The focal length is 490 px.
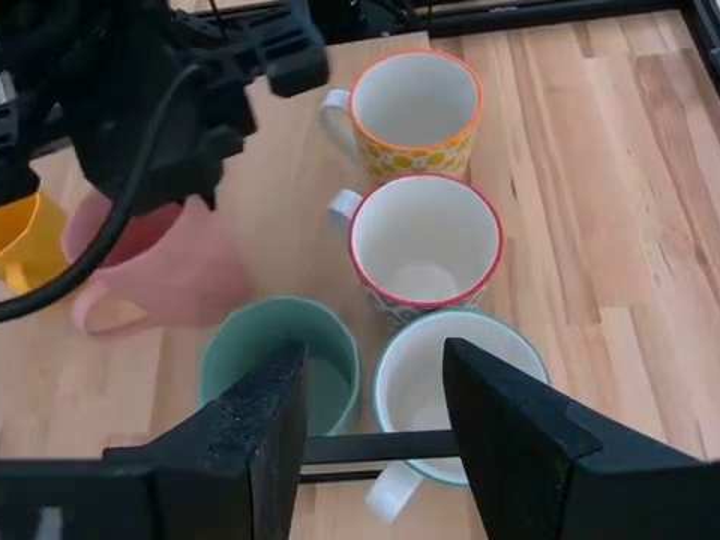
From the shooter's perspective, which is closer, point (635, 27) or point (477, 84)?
point (477, 84)

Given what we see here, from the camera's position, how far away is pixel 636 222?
43.0 cm

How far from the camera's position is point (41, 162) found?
0.523 metres

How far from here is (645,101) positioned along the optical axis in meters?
0.482

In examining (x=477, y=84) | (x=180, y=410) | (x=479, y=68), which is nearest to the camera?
(x=477, y=84)

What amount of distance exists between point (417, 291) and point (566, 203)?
6.91 inches

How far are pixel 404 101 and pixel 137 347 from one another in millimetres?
306

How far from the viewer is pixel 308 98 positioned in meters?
0.472

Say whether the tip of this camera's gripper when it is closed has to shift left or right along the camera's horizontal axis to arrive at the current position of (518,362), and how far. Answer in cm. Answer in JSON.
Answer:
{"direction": "right", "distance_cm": 7.3}

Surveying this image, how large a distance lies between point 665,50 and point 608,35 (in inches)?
2.22

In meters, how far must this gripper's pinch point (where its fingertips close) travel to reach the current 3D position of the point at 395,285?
0.266

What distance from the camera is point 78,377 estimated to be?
0.414m

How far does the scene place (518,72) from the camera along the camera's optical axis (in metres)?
0.511

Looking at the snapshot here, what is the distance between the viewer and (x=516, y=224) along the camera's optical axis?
43.9 centimetres

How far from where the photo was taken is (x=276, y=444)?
0.072 metres

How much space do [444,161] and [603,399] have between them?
218mm

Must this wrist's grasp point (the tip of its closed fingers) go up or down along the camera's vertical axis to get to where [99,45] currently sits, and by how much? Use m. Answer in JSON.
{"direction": "up", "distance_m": 0.102}

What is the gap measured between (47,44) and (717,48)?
21.90 inches

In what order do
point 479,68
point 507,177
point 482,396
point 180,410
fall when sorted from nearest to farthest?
point 482,396 → point 180,410 → point 507,177 → point 479,68

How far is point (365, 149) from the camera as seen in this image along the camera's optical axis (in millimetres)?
323

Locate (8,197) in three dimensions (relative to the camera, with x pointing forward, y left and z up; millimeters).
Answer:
(212, 161, 33)

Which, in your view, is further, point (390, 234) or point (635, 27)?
point (635, 27)

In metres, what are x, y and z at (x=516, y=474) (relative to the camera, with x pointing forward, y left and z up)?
(0.074, -0.024, -0.031)

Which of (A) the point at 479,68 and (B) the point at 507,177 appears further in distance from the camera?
(A) the point at 479,68

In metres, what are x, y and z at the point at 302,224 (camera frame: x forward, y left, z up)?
(0.419, 0.051, 0.040)

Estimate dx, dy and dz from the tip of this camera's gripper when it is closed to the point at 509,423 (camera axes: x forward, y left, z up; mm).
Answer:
(-34, -18, -5)

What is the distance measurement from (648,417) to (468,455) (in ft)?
1.112
